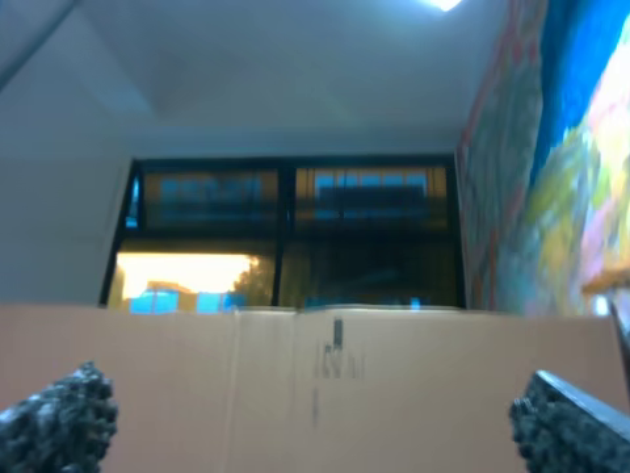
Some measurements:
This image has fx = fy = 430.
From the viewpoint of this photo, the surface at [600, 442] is 0.07 m away.
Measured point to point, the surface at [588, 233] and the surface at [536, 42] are 0.78 m apart.
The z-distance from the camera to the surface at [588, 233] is 1.10 m.
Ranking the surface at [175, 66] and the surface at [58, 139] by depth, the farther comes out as the surface at [58, 139].
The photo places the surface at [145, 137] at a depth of 3.29 m.
